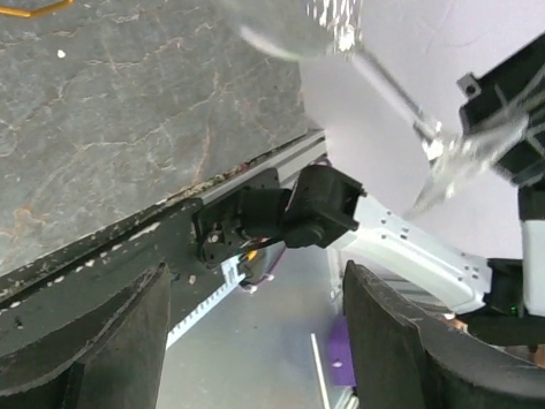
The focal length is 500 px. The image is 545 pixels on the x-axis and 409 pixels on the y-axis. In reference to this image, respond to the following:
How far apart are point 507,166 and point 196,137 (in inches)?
13.90

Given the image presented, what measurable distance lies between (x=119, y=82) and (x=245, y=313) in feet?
1.103

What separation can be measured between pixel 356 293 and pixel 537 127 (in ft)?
0.660

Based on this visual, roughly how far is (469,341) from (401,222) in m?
0.488

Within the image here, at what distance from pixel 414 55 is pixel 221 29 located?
323 millimetres

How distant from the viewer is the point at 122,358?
3.73 inches

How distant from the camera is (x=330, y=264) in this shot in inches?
35.77

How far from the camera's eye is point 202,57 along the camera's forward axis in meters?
0.572

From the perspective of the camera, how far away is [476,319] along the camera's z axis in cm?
58.4

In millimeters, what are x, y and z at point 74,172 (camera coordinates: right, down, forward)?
(-165, -27, 413)

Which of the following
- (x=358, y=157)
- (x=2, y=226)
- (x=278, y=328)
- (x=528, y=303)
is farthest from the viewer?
(x=358, y=157)

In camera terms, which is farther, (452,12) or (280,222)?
(452,12)

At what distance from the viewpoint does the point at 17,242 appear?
366mm

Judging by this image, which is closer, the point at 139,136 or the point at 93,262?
the point at 93,262

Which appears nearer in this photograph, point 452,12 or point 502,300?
point 502,300

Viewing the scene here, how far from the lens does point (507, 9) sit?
69.7 cm

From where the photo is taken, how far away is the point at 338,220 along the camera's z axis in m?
0.532

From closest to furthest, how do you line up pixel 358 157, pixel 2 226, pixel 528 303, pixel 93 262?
pixel 2 226, pixel 93 262, pixel 528 303, pixel 358 157

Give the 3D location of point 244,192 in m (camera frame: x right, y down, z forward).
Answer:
(-0.035, -0.014, 0.618)

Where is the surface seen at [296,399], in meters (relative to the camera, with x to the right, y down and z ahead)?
(0.038, 0.310, 0.786)

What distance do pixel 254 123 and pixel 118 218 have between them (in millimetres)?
277

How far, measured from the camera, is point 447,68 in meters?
0.757

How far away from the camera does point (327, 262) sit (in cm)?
90.1
